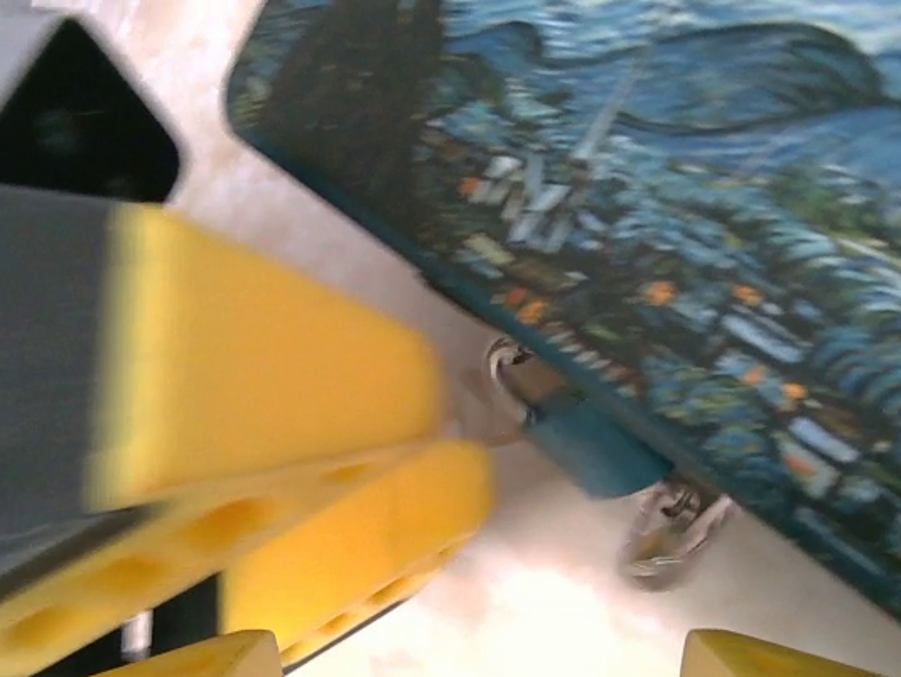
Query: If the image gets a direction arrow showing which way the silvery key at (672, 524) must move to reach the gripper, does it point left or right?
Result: left
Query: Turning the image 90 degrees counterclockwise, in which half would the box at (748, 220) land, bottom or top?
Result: top
